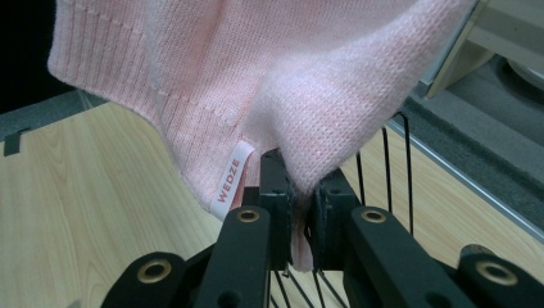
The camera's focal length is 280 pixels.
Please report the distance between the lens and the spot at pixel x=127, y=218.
0.366m
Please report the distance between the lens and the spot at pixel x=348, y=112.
0.085m
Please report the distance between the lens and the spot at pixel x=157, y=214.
0.370m
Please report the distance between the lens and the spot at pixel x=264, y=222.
0.067m
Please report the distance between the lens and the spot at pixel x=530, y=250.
0.345m
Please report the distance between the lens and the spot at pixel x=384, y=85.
0.082m
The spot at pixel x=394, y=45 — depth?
0.078m
